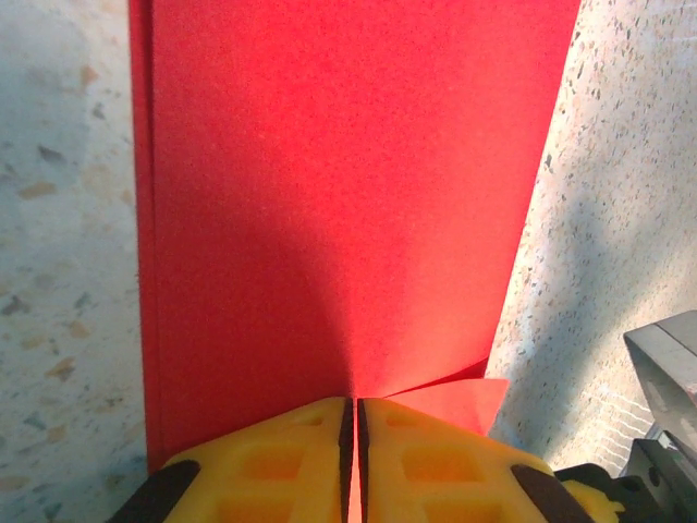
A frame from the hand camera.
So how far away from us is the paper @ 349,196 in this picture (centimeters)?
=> 7.8cm
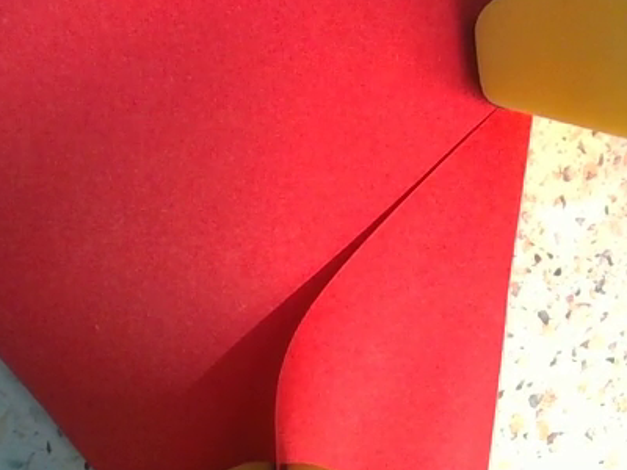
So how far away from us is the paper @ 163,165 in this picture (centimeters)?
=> 8.4cm
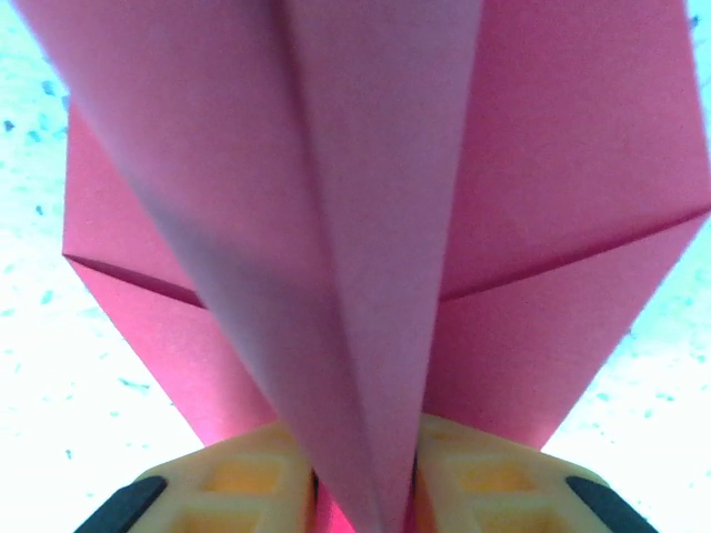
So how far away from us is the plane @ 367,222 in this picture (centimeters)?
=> 3.6cm
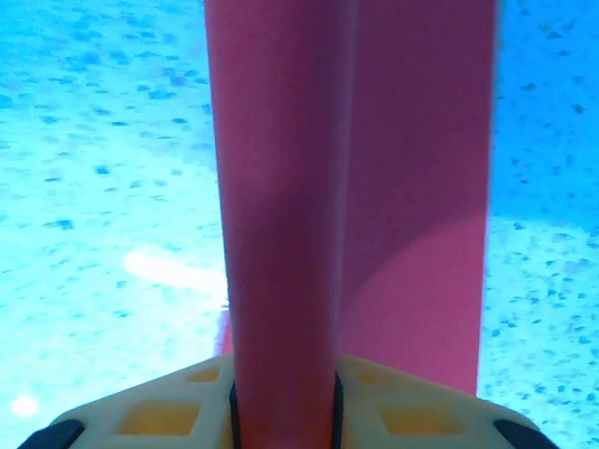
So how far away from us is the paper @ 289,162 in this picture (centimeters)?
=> 4.9cm
